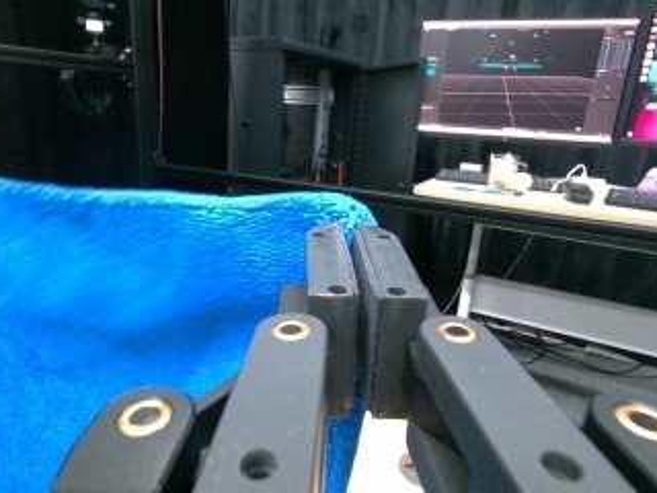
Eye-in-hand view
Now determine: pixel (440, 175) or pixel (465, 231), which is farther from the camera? pixel (465, 231)
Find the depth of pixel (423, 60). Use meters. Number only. 1.41
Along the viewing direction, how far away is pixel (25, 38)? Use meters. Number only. 1.29
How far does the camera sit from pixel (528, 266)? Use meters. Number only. 1.84
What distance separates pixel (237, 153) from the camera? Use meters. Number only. 1.61
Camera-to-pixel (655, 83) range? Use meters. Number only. 1.26
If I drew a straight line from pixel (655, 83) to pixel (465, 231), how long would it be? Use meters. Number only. 0.84
